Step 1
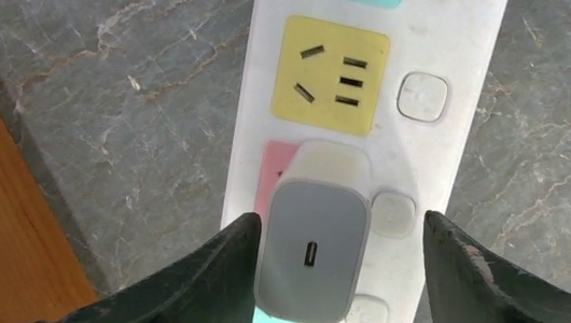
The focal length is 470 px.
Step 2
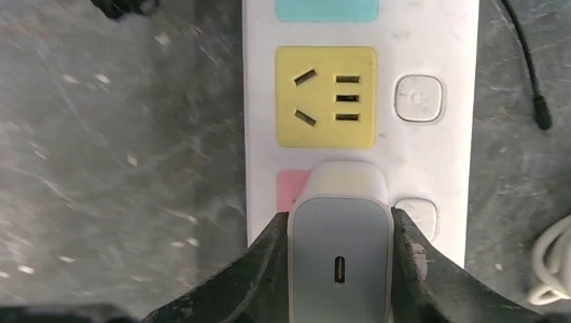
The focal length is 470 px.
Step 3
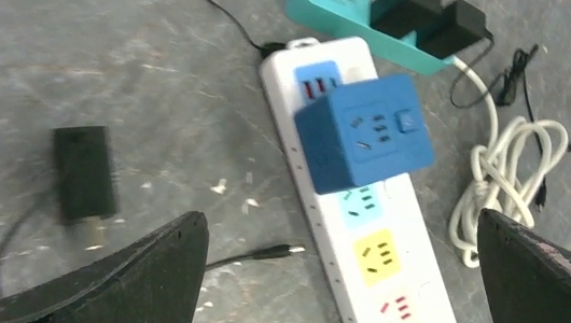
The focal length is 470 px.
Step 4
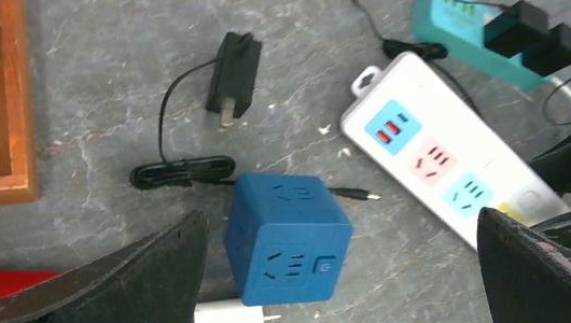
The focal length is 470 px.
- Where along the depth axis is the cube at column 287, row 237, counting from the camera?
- 26cm
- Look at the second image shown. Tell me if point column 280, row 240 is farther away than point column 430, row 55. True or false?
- false
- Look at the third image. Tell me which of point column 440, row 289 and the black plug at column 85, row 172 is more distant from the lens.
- point column 440, row 289
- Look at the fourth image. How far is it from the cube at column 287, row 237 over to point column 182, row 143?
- 11cm
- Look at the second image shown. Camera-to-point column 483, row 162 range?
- 25cm
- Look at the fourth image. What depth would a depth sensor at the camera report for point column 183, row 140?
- 33cm
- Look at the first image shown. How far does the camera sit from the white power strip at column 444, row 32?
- 14cm
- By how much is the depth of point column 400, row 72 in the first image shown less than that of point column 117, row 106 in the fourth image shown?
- 18cm
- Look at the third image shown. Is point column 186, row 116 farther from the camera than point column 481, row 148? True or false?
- false
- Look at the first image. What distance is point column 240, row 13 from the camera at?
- 18cm
